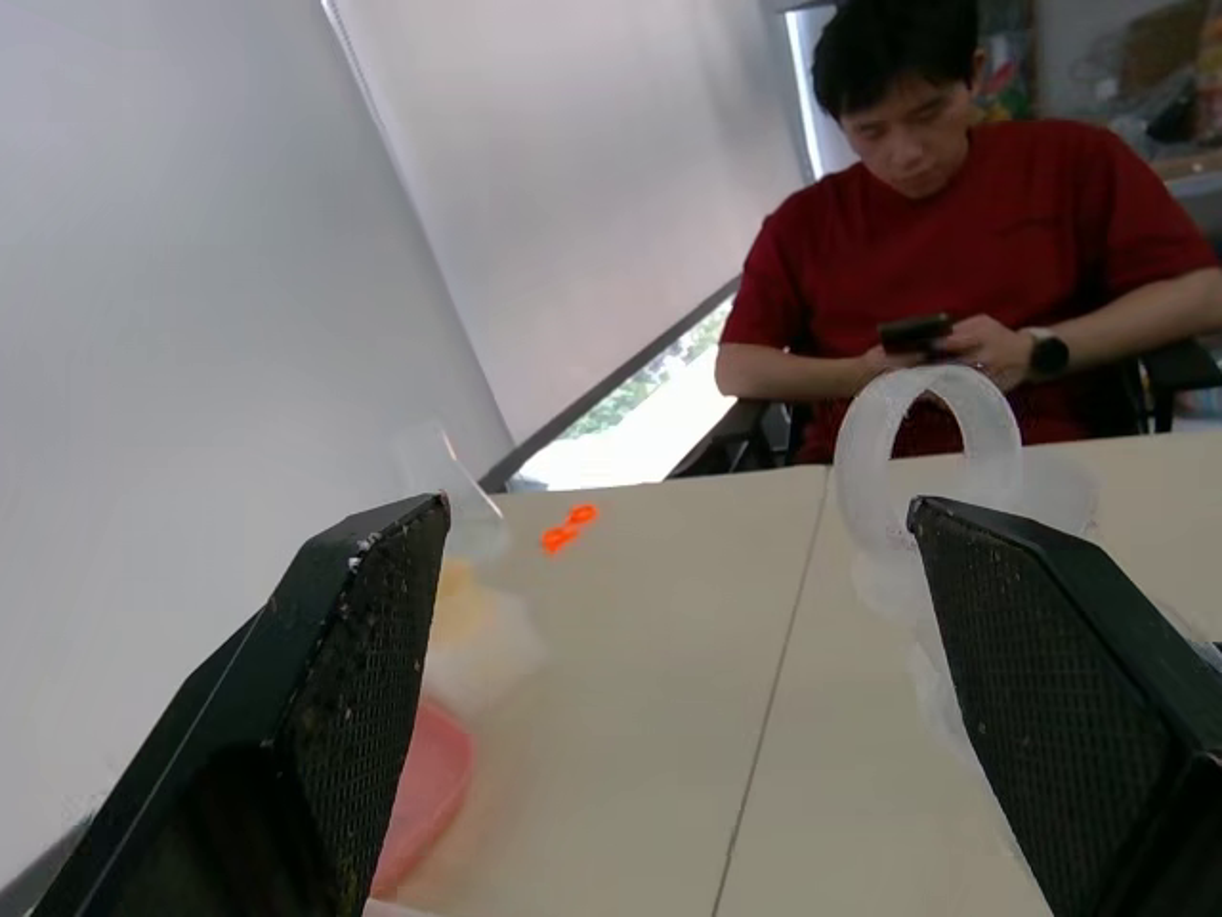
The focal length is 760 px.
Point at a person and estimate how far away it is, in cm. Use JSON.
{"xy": [955, 251], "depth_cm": 94.9}
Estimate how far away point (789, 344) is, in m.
1.08
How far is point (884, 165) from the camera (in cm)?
93.1
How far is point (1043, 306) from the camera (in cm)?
92.9
